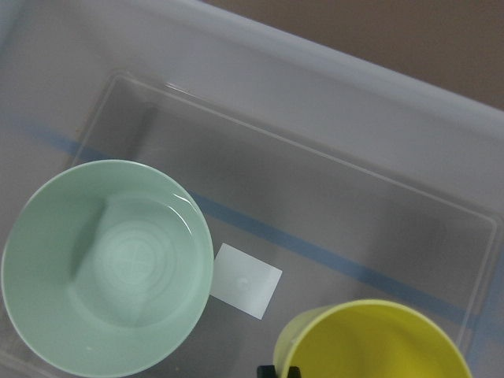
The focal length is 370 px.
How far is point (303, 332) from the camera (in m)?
0.160
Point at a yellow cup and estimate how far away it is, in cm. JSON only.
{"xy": [368, 338], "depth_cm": 20.9}
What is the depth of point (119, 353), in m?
0.218
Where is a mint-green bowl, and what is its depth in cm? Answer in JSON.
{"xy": [107, 263], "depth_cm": 24.9}
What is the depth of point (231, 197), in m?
0.255
